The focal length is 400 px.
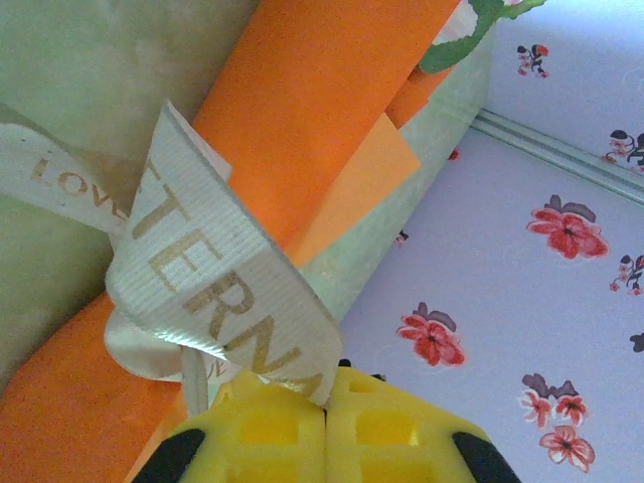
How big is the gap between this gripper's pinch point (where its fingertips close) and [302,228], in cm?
9.5

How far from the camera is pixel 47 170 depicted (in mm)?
137

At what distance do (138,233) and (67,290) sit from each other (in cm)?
14.8

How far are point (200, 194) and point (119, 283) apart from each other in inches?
0.83

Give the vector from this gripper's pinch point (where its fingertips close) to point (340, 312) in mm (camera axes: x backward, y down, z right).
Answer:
(-528, 82, 28)

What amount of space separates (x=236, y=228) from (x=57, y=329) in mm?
176

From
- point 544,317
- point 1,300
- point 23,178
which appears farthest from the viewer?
point 544,317

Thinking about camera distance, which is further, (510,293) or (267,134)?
(510,293)

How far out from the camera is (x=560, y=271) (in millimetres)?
619

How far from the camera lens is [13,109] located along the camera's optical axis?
0.127 meters

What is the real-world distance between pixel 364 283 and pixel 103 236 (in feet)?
1.634

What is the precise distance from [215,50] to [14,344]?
159 millimetres

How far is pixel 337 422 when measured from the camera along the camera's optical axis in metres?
0.066

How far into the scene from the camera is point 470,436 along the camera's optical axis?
6.2 centimetres

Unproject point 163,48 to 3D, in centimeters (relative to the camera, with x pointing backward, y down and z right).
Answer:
(-15.6, -7.7, -6.3)

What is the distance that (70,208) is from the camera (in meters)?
0.144

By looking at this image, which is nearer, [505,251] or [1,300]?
[1,300]

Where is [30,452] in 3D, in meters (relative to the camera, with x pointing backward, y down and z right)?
(-0.156, 0.084, -0.116)

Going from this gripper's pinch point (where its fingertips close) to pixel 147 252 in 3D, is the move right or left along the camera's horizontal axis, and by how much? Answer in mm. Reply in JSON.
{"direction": "left", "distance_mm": 29}

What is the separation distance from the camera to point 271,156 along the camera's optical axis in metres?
0.160

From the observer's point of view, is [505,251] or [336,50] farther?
[505,251]

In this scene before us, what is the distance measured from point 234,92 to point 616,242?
65.8 cm

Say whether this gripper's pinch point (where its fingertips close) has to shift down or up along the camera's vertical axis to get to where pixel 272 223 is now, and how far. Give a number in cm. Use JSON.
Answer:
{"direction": "up", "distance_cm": 3.7}

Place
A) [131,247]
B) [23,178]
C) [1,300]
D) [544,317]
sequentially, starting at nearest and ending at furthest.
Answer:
[131,247] → [23,178] → [1,300] → [544,317]

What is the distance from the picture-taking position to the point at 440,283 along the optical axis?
0.673 metres

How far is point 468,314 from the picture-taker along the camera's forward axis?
0.652 meters

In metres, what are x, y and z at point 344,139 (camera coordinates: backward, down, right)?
(-0.158, -0.041, 0.009)
